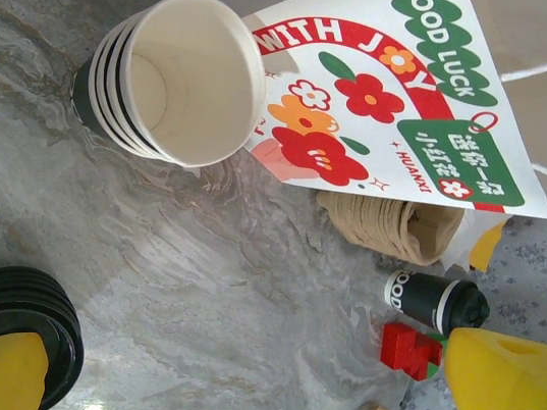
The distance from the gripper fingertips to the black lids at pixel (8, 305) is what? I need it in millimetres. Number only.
219
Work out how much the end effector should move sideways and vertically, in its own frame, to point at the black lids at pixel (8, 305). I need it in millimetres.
left 148 and down 96
